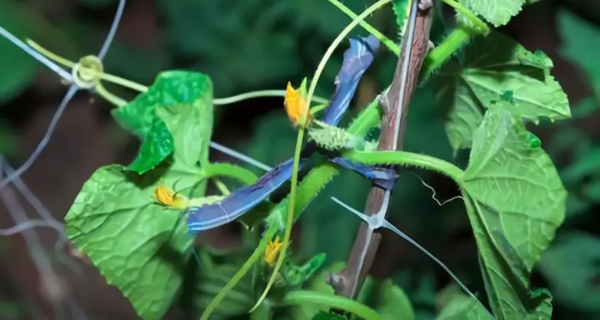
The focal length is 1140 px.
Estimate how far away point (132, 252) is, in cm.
55.5
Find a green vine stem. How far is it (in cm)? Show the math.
Location: (144, 89)
Endpoints: (27, 42), (327, 102)
Size in the image = sqrt((327 - 27)^2 + (102 - 42)^2) = 306 px
Physical size ≈ 16.2 cm
Depth = focal length * physical size / size in the image = 1140 * 16.2 / 306 = 60.4 cm
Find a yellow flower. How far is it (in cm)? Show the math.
Location: (296, 106)
Endpoints: (288, 82), (305, 125)
Size in the image = sqrt((305 - 288)^2 + (125 - 82)^2) = 46 px
Physical size ≈ 1.9 cm
Depth = focal length * physical size / size in the image = 1140 * 1.9 / 46 = 47.1 cm
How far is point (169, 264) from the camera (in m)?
0.573
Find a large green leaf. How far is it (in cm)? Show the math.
Location: (512, 211)
Endpoints: (505, 102), (518, 317)
Size in the image = sqrt((518 - 505)^2 + (317 - 102)^2) = 215 px
Physical size ≈ 9.1 cm
Depth = focal length * physical size / size in the image = 1140 * 9.1 / 215 = 48.3 cm
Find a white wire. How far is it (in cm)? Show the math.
Location: (387, 225)
Endpoints: (332, 197), (477, 300)
Size in the image = sqrt((477 - 332)^2 + (300 - 197)^2) = 178 px
Physical size ≈ 8.4 cm
Depth = focal length * physical size / size in the image = 1140 * 8.4 / 178 = 53.8 cm
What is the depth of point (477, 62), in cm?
56.6
